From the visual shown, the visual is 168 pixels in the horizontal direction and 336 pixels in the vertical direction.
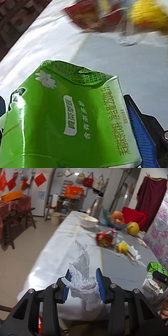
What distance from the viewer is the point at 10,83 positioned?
32.6 centimetres

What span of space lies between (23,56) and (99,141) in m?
0.32

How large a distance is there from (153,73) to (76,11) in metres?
0.17

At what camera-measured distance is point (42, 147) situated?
7.6 cm

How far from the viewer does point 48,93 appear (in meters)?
0.09

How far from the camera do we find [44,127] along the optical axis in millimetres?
82

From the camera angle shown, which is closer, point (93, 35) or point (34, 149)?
point (34, 149)

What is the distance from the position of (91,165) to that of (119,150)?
0.02 meters

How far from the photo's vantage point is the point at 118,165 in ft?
0.28

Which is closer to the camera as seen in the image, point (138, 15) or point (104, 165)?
point (104, 165)

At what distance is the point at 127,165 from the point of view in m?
0.08

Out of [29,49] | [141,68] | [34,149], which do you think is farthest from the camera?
[29,49]

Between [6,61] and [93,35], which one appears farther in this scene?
[6,61]

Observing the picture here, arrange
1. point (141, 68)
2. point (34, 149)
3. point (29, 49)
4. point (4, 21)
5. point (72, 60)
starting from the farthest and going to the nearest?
point (4, 21) → point (29, 49) → point (72, 60) → point (141, 68) → point (34, 149)

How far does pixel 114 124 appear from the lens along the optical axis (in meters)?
0.10

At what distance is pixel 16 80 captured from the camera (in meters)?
0.32

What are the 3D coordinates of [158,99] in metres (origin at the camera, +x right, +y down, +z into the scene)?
(0.078, 0.019, 0.189)

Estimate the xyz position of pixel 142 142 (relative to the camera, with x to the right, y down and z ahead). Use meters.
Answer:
(0.029, 0.030, 0.089)

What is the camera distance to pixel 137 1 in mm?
254

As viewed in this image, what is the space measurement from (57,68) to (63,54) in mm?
210

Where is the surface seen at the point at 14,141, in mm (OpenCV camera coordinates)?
(-30, 26, 77)
